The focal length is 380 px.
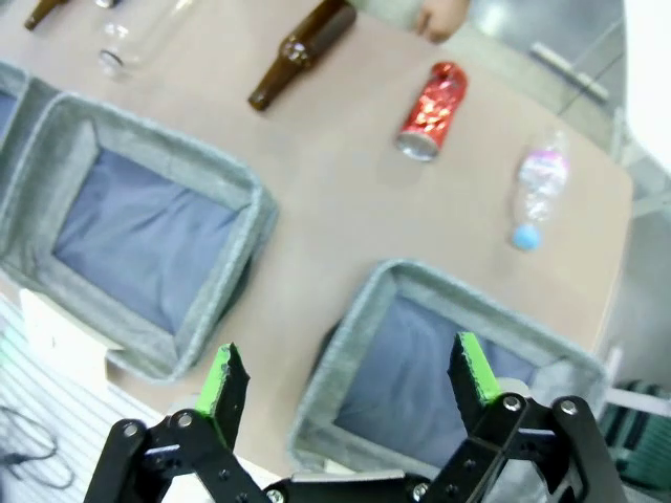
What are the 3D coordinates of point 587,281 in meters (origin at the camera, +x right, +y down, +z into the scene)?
(0.341, 0.030, 0.441)

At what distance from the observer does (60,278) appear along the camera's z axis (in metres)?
0.387

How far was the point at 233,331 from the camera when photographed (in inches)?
15.99

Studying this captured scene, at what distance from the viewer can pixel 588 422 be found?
0.085 metres

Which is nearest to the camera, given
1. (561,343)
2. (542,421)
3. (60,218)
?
(542,421)

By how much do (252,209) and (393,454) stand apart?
0.308 metres

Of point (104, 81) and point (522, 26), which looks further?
point (522, 26)

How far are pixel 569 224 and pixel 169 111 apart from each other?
1.790ft

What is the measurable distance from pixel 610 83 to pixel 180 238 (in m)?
1.854

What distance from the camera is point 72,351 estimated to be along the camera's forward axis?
0.326 meters

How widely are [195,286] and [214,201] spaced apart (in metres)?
0.097

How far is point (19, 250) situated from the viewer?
1.153ft

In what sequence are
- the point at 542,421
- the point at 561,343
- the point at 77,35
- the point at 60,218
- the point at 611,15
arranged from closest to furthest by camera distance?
1. the point at 542,421
2. the point at 561,343
3. the point at 60,218
4. the point at 77,35
5. the point at 611,15

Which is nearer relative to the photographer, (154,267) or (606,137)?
(154,267)

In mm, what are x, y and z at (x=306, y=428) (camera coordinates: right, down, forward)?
(-31, 181, 383)

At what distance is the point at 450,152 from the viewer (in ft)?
1.468

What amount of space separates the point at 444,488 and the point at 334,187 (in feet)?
1.263

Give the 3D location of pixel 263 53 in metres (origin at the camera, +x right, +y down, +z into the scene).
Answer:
(-0.095, -0.270, 0.448)

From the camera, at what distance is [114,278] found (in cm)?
39.8

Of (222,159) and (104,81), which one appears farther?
(104,81)

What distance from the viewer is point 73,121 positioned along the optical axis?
35.4 centimetres

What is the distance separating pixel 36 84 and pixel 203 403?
0.462 meters

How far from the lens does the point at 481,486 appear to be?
7.1cm
